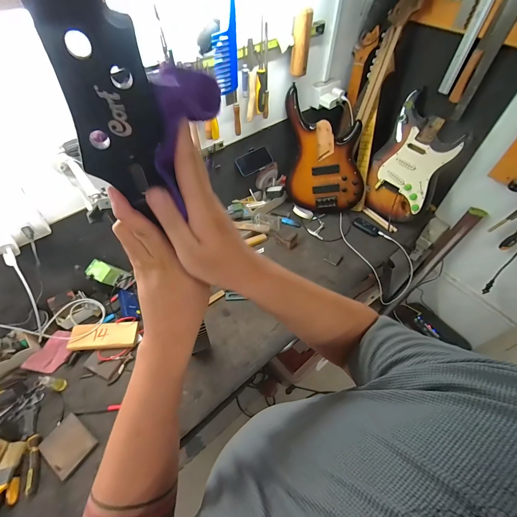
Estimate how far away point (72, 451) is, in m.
0.703
